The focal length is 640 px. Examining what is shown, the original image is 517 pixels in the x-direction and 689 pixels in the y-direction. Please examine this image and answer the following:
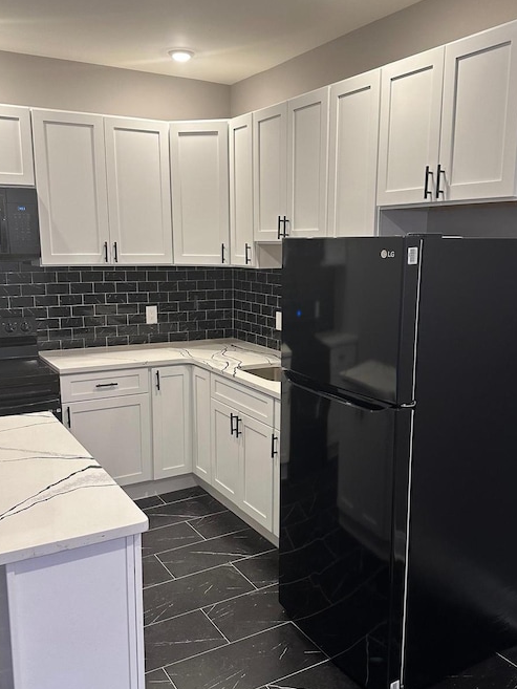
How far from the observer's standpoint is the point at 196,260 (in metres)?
4.07

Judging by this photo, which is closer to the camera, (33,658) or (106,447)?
(33,658)

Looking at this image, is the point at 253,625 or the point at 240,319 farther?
the point at 240,319

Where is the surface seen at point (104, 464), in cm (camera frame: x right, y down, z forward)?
(-90, 70, 378)

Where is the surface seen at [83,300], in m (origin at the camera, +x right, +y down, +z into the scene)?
(-1.12, -0.28, 4.15)

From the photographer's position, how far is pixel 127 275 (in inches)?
168

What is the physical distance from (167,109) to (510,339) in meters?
2.94

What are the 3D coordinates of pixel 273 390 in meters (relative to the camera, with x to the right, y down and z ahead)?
(0.07, 0.23, 3.11)

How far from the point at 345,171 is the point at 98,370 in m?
1.78

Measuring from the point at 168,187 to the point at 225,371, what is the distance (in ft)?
4.13

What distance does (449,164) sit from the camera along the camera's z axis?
2360mm

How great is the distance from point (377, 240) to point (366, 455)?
0.73 metres

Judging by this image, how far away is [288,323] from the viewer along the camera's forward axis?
2.60 metres

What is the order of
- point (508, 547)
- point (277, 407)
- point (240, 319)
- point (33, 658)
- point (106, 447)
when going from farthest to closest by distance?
point (240, 319)
point (106, 447)
point (277, 407)
point (508, 547)
point (33, 658)

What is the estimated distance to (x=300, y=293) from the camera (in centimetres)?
252

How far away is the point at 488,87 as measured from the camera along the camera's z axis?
220 cm

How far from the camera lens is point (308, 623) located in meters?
2.57

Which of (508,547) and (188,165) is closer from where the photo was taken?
(508,547)

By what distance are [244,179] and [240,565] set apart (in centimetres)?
216

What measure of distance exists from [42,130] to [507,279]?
2664 mm

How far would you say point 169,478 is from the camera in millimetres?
4116

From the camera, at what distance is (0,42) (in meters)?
3.58

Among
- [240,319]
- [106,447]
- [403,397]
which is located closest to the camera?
[403,397]
